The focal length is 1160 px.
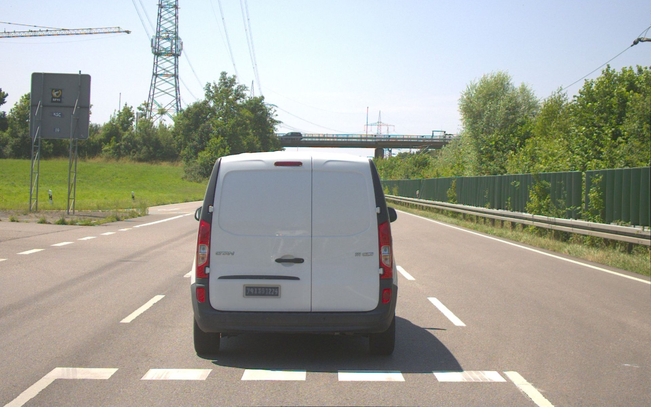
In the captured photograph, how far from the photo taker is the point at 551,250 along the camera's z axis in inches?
1069

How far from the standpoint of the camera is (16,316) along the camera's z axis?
1298 cm

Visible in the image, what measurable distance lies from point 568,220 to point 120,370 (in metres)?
22.0

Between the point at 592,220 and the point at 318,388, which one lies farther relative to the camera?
the point at 592,220

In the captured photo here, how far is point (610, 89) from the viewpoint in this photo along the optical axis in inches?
1427

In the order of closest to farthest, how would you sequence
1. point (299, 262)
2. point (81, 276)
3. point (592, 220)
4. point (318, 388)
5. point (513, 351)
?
point (318, 388), point (299, 262), point (513, 351), point (81, 276), point (592, 220)

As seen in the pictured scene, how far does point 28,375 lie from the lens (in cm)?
904

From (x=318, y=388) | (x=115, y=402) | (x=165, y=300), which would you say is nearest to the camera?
(x=115, y=402)

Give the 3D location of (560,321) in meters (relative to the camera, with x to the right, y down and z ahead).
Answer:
(2.64, 1.35, 12.94)

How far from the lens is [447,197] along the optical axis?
60.5m

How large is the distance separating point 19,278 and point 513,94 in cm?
4502

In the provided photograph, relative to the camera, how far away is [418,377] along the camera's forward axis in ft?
30.1

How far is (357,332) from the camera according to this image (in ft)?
30.8

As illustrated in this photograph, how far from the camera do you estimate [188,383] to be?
8.82 m

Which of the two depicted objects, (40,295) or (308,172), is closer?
(308,172)

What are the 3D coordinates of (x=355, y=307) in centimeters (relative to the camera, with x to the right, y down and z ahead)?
(26, 87, 944)

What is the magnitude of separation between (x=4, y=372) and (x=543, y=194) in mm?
25396

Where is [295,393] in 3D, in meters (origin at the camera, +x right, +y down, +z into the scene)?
(-0.20, 1.40, 8.45)

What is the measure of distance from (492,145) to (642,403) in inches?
2039

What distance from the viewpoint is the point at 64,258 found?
22202 mm

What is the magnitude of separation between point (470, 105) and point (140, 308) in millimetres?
48544

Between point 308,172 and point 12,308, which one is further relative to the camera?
point 12,308

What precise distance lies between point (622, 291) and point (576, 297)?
4.50ft
